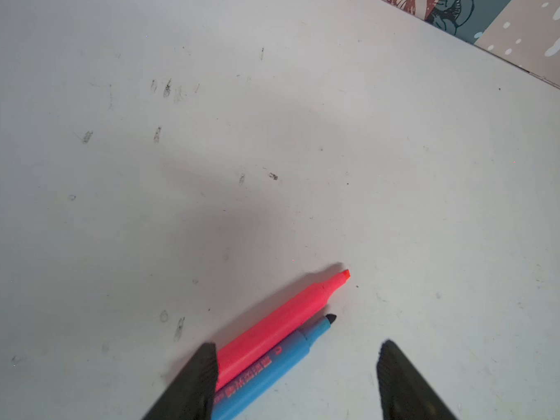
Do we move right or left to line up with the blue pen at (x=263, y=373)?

left

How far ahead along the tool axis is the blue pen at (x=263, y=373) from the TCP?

3.4 cm

